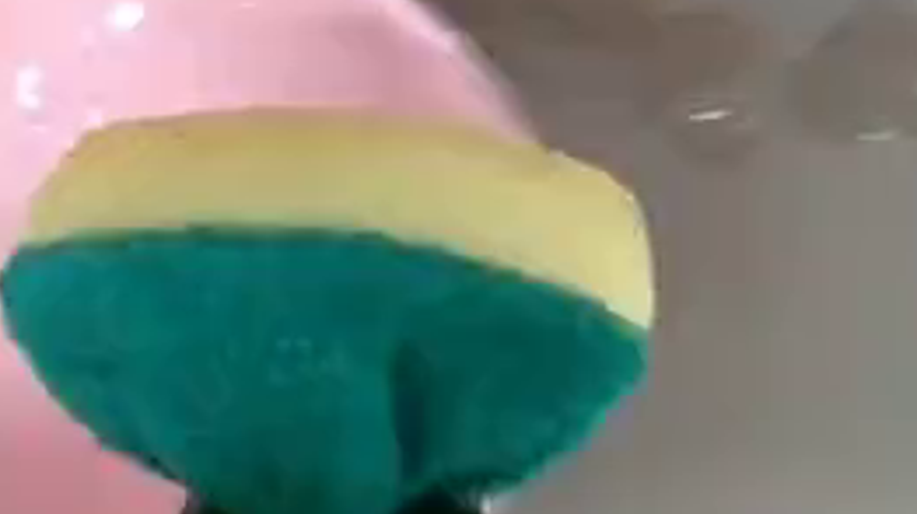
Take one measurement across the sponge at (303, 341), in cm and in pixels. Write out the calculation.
Physical span ≈ 4.6 cm
Opposite edges: (203, 498), (441, 127)
Apparent span = √((441 - 203)² + (498 - 127)²) = 441 px
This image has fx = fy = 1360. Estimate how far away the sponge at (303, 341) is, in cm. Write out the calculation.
Distance from the camera = focal length × physical span / apparent span = 1360 × 4.6 / 441 = 14.2 cm
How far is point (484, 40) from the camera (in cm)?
25.4
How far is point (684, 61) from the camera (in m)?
0.255
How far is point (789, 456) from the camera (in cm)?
28.8
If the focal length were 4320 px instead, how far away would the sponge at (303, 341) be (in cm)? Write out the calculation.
Distance from the camera = focal length × physical span / apparent span = 4320 × 4.6 / 441 = 45.1 cm
